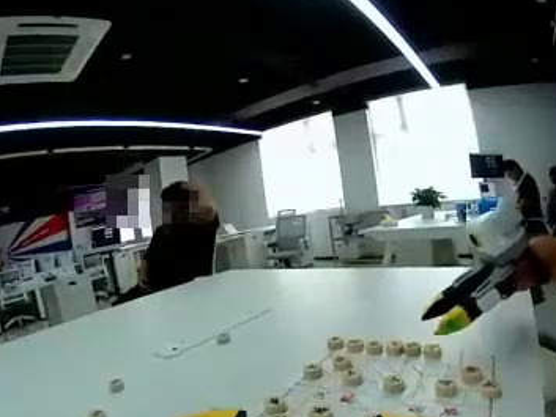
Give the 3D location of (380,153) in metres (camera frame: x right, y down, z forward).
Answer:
(1.537, -0.873, 4.884)

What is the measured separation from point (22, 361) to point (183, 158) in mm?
6564

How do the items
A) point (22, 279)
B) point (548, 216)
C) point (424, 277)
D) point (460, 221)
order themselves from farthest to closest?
point (22, 279) > point (548, 216) > point (460, 221) > point (424, 277)

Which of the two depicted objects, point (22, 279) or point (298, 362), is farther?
point (22, 279)

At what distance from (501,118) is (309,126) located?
10.305 feet

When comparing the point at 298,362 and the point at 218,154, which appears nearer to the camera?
the point at 298,362

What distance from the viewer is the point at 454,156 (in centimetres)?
422.1

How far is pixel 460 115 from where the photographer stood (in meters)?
4.145

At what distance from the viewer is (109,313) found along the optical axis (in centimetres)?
92.5

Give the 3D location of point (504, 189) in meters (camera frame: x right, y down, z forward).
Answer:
(3.060, -0.383, 3.796)

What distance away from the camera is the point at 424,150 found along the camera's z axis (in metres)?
4.473

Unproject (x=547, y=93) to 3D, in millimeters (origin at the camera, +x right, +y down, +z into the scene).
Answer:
(3635, -1817, 3319)

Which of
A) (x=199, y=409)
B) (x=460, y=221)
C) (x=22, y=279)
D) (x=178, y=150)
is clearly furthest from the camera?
(x=178, y=150)

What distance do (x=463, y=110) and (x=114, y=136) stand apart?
5375 mm

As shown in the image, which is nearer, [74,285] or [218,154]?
[74,285]

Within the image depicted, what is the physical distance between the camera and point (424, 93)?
443.2cm

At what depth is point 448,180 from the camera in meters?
4.287

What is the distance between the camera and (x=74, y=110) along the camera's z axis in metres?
3.485

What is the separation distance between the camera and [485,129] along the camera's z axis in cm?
394.7

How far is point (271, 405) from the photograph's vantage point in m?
0.331

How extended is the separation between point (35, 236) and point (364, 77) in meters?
5.543

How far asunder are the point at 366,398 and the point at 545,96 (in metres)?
5.033

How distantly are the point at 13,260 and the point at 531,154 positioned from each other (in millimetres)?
7788
